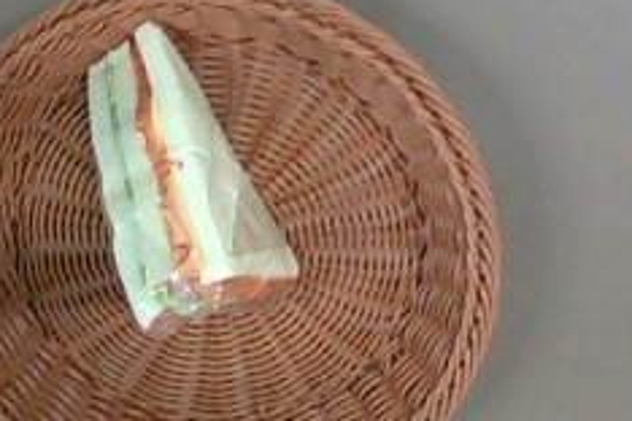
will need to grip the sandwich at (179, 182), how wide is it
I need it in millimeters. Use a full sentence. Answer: The real width of the sandwich at (179, 182) is roughly 66 millimeters.
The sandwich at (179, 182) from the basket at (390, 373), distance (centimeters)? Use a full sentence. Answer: A string stretched from the sandwich at (179, 182) to the basket at (390, 373) would measure 17.4 centimeters.
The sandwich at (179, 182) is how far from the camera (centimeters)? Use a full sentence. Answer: The distance between the lens and the sandwich at (179, 182) is 46.5 centimeters.
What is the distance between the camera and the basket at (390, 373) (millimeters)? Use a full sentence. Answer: Seen from the camera, the basket at (390, 373) lies at a depth of 560 millimeters.
